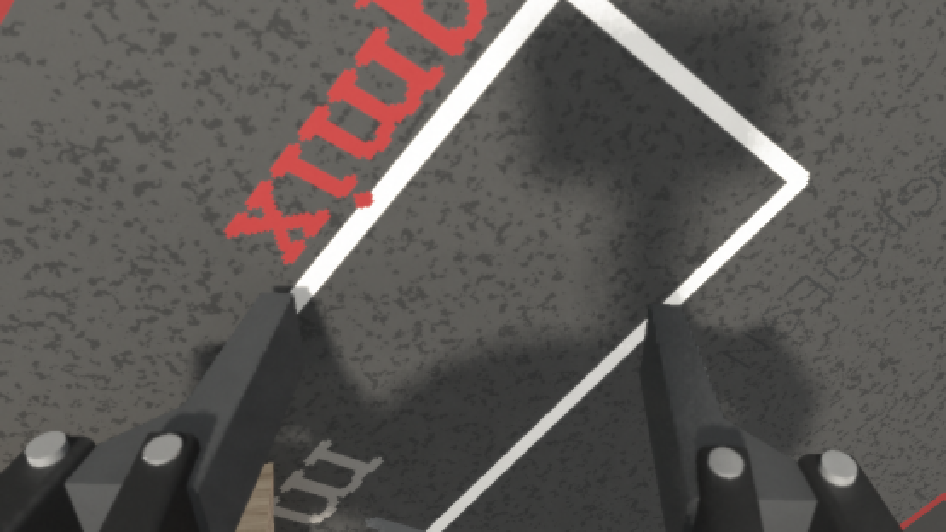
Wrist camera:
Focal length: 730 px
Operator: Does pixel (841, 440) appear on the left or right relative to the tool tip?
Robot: right
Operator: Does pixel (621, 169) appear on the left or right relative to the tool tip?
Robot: right
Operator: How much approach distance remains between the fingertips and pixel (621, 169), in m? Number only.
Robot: 0.02
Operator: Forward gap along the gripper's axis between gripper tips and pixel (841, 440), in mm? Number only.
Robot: 40
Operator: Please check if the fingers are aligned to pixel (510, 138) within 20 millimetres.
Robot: nope
